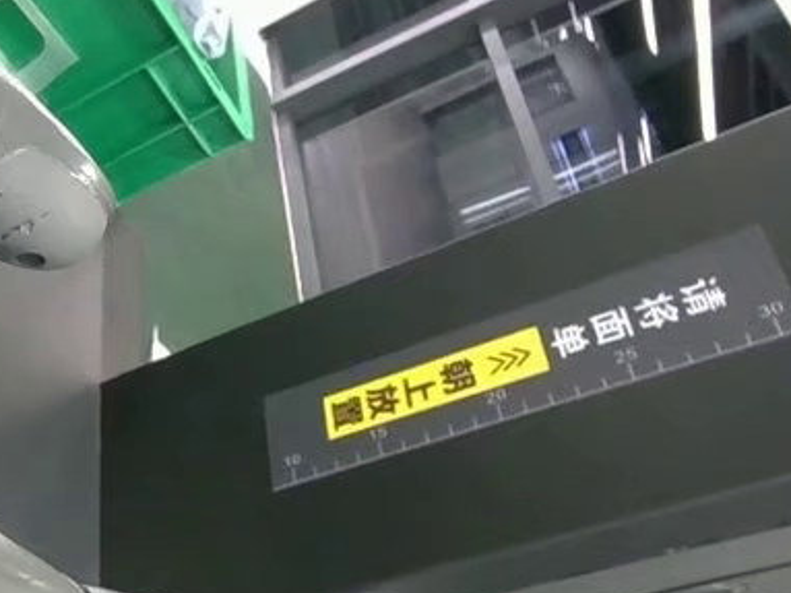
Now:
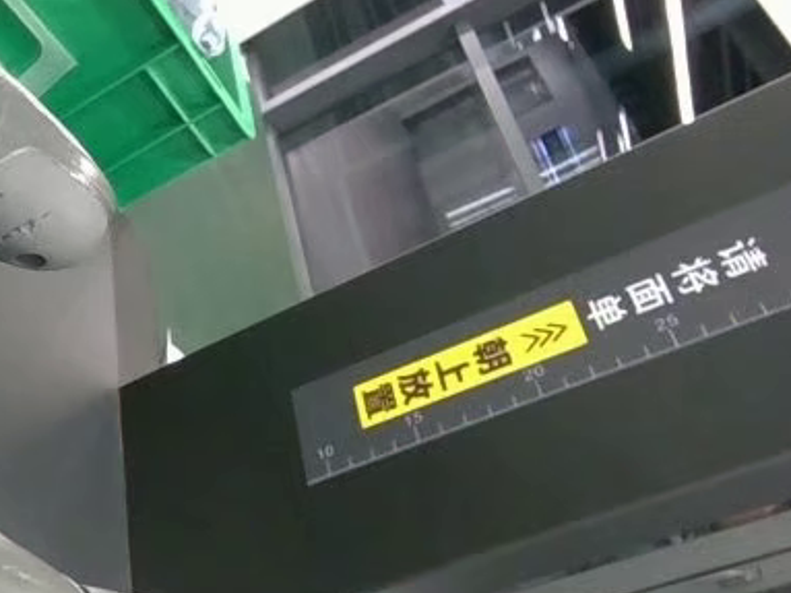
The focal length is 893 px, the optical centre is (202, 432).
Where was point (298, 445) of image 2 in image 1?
[266, 451]
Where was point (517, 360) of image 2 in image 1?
[481, 382]
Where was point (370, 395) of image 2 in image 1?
[339, 407]
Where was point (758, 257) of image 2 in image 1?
[718, 296]
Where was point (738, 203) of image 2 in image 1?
[703, 242]
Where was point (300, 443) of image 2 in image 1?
[268, 450]
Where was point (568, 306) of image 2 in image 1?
[533, 333]
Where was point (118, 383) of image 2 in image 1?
[100, 379]
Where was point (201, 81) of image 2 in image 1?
[200, 82]
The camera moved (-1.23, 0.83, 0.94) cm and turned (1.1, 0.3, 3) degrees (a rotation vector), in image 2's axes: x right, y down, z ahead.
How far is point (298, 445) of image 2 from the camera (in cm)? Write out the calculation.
In image 1: (266, 451)
Lens distortion: small
With the camera's turn undone = (266, 451) rotated by (-1.1, -0.3, -3) degrees = (263, 465)
Disparity in x = 263 - 298 = -35 px
Pixels from centre = 263 - 202 = 61 px
Depth = (focal length * move right - pixels from centre * move ahead) / disparity = (893 * (-1.23) - 61 * 0.94) / (-35) = (-1098.39 - 57.34) / (-35) = -1155.73 / (-35) = 33.0 cm
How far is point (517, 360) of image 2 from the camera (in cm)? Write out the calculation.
In image 1: (481, 382)
Lens distortion: small
With the camera's turn undone = (481, 382) rotated by (-1.1, -0.3, -3) degrees = (473, 385)
Disparity in x = 473 - 517 = -44 px
Pixels from centre = 473 - 202 = 271 px
Depth = (focal length * move right - pixels from centre * move ahead) / disparity = (893 * (-1.23) - 271 * 0.94) / (-44) = (-1098.39 - 254.74) / (-44) = -1353.13 / (-44) = 30.8 cm
